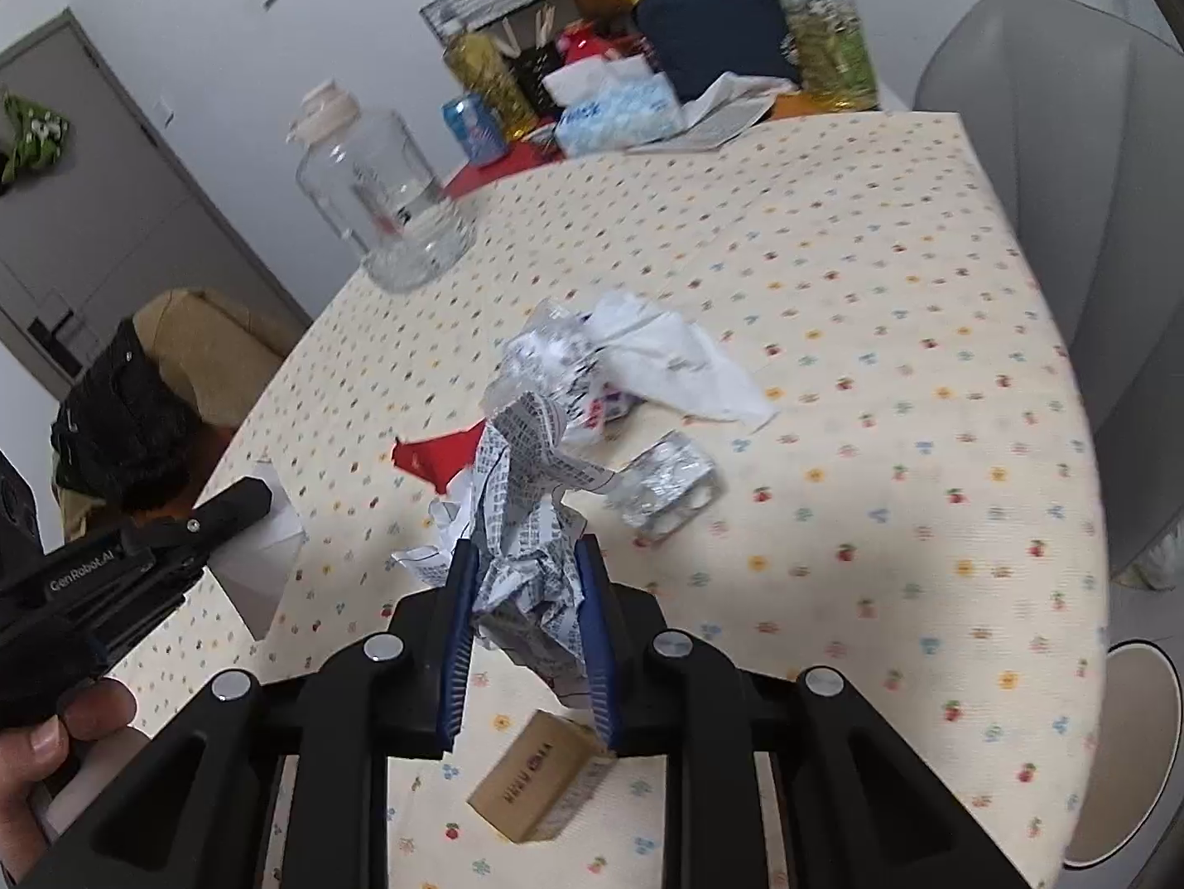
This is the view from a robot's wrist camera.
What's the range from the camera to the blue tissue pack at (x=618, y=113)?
46.6 centimetres
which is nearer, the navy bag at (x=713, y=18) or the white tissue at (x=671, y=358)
the white tissue
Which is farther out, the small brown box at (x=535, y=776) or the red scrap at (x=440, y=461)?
the red scrap
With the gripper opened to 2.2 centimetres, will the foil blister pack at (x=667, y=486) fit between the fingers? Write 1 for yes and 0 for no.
0
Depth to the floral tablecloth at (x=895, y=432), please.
18.3 centimetres
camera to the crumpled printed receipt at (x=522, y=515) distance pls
11.4 centimetres
